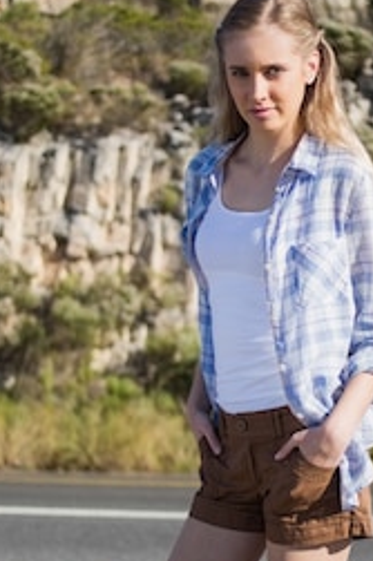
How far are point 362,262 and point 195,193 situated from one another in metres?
0.53

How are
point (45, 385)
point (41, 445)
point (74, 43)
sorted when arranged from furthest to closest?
point (74, 43)
point (45, 385)
point (41, 445)

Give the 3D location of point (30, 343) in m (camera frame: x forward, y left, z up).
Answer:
(16.94, 2.25, -0.90)

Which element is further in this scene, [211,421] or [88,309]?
[88,309]

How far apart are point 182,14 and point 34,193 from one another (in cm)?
1431

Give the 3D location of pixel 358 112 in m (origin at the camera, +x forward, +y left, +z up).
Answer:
(23.49, -3.43, 3.34)

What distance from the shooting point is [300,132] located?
9.83 feet

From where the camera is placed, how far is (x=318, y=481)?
273 centimetres

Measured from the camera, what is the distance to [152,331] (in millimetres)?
17723

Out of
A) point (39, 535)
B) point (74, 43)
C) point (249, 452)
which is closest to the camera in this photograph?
point (249, 452)

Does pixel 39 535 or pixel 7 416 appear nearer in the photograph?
pixel 39 535

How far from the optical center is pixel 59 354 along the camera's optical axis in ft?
55.9

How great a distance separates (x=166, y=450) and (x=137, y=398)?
3.93 meters

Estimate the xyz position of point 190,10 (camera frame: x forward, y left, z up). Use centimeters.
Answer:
(3347, -13, 761)

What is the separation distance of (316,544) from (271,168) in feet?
3.06

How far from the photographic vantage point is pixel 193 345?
16652 millimetres

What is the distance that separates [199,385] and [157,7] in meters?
31.5

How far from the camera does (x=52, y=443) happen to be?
38.5 ft

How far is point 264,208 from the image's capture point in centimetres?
290

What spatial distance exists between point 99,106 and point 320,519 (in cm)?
2074

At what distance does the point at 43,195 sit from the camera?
19.7m

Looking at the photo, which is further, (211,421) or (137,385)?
(137,385)

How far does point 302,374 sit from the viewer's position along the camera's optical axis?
2.75m
